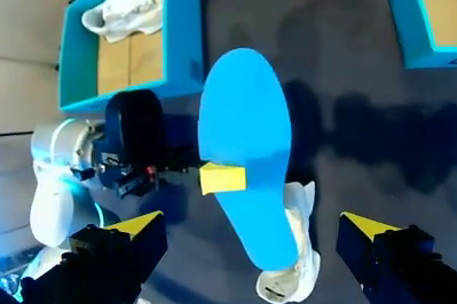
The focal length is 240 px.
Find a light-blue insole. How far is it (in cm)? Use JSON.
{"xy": [244, 127], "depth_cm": 21.3}
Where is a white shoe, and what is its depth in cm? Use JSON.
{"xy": [290, 285], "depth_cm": 34.0}
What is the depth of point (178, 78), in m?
0.400
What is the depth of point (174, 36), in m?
0.386
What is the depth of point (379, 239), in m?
0.075
